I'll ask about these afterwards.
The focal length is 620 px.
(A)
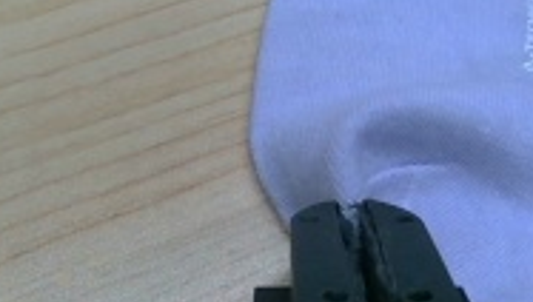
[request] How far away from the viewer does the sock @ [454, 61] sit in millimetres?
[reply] 134
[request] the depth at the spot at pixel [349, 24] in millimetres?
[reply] 141
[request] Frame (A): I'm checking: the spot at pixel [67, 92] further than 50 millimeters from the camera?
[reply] Yes.
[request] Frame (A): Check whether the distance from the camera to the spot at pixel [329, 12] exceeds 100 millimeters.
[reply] Yes.
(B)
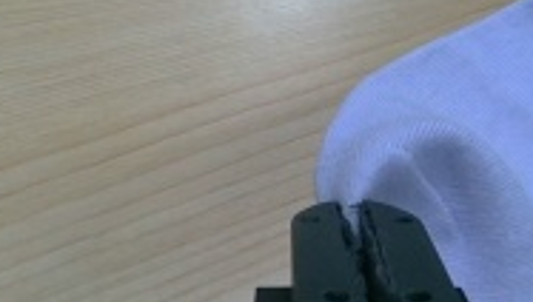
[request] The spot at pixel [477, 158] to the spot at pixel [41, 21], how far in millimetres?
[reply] 201
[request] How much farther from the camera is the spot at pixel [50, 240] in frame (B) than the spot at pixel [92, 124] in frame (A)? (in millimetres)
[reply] 69
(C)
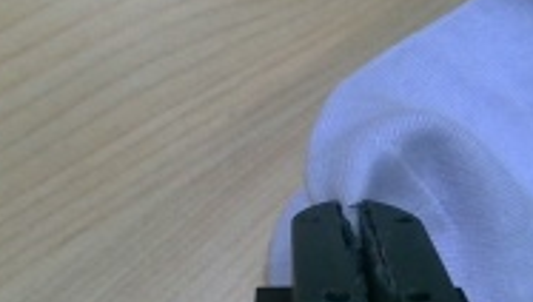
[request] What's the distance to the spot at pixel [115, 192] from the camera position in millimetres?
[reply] 181
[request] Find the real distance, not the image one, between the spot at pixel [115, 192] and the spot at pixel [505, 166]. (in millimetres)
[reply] 108
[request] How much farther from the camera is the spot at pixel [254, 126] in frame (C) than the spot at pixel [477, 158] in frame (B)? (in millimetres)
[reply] 83
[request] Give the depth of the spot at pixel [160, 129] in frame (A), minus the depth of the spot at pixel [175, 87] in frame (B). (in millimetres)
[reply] -117
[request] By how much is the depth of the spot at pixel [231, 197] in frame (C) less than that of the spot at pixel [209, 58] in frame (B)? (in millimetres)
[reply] 73
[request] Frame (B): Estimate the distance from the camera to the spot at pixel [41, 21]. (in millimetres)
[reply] 259
